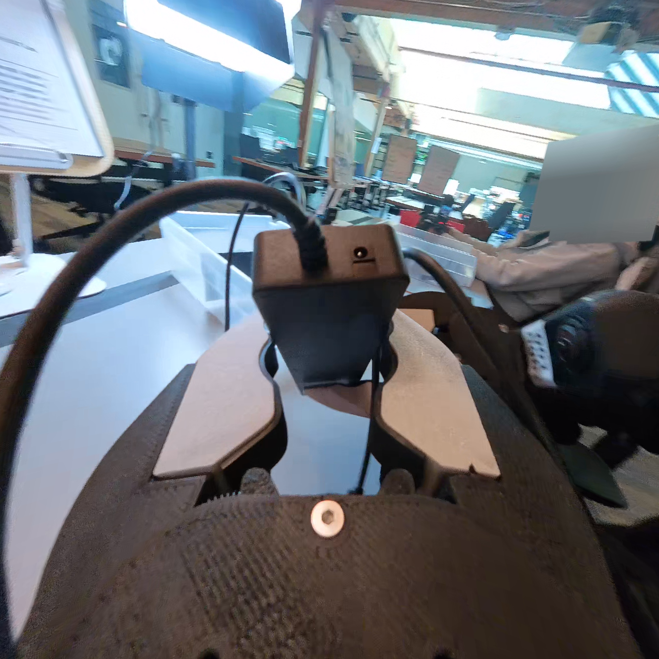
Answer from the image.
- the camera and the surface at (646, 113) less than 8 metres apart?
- Yep.
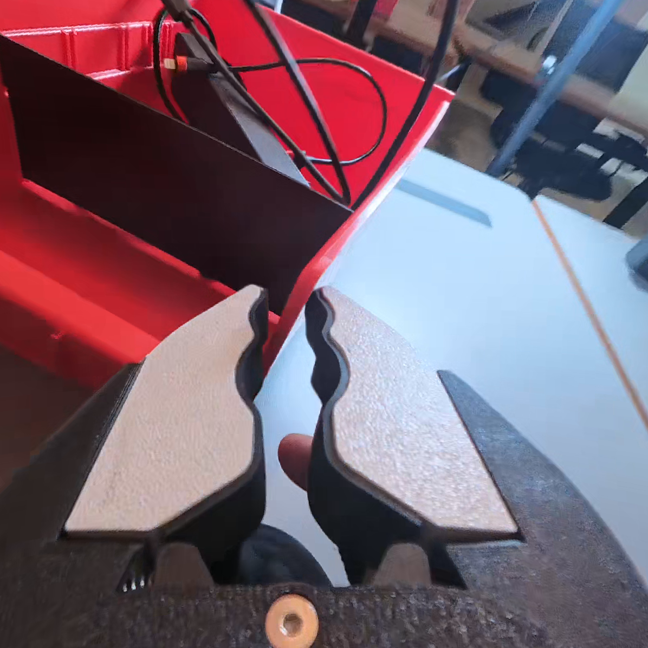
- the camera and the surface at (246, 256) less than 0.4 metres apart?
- Yep.
